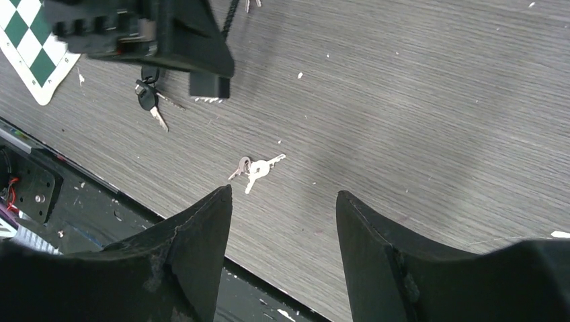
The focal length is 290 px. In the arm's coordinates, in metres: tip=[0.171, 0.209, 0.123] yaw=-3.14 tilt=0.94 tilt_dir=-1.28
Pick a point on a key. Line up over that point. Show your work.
Key: at (244, 164)
Going straight down, the gripper lands at: (329, 181)
Gap right in the image ≈ -0.082 m
Gap up in the image ≈ 0.014 m
Image right, in the arm's axes = (cos(yaw), sin(yaw)) = (cos(-3.14), sin(-3.14)) = (-1.000, -0.002)
Image up, in the arm's axes = (-sin(yaw), cos(yaw)) = (0.002, -1.000)
Move = gap right × image right + gap up × image up = -0.082 × (-1.000, -0.002) + 0.014 × (0.002, -1.000) = (0.082, -0.014) m
Goal = tip + move = (0.171, 0.209) + (0.082, -0.014) = (0.253, 0.195) m
Distance to move = √(0.082² + (-0.014)²) = 0.083 m
Lined up before moving (within 0.02 m)? 0.083 ≥ 0.02, so no
